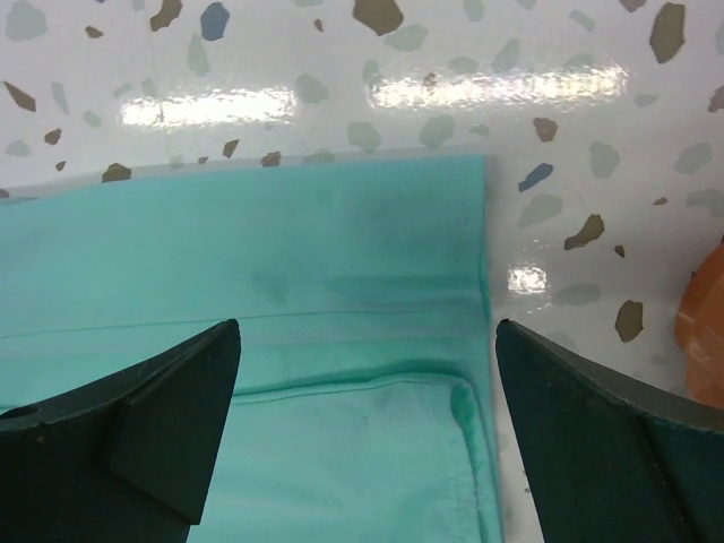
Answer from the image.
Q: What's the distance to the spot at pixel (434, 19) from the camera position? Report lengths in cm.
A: 17.8
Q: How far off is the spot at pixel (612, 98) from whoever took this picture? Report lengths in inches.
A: 7.0
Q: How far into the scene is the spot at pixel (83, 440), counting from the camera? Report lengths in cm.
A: 6.8
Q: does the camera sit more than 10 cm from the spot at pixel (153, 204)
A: yes
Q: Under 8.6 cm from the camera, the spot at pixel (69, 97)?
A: no
